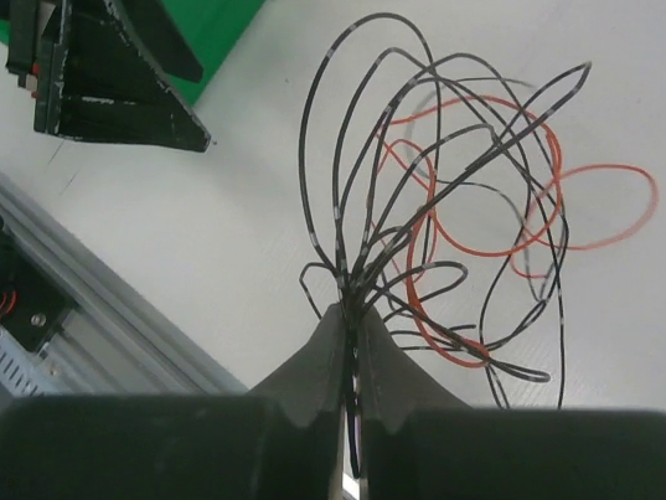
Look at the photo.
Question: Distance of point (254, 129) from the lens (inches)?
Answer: approximately 19.4 inches

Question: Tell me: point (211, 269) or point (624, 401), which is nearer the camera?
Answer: point (624, 401)

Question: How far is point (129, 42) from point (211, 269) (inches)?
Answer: approximately 10.5 inches

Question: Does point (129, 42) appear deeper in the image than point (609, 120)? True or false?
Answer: false

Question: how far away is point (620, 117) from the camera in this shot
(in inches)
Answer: approximately 16.3 inches

